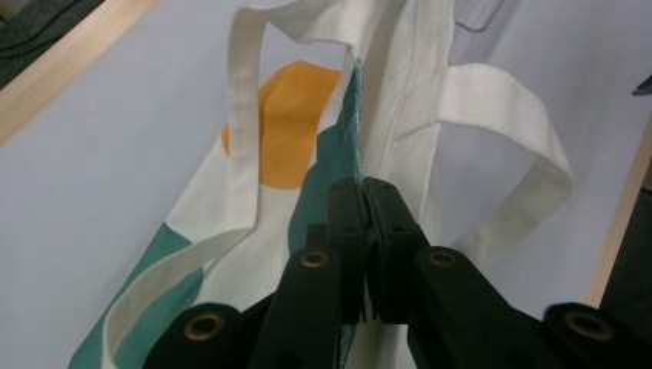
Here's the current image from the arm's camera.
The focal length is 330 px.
### Any idea how far the spot at x=222, y=137 is from the bag @ x=279, y=139, in centimetres? No need to be exact.
5 cm

### What's the distance to the bag @ x=279, y=139 from the camera position, in centimetres? No need to be exact.
28 cm

### quick check: the spot at x=365, y=206 or the spot at x=252, y=260 closer to cam?
The spot at x=365, y=206

### When you look at this photo, can you tell me which of the two, the spot at x=205, y=109 or the spot at x=377, y=299, is positioned farther away from the camera that took it?
The spot at x=205, y=109

### From where this photo was taken, how far away is the spot at x=271, y=185, in centimetres? No need to be exact.
27 cm

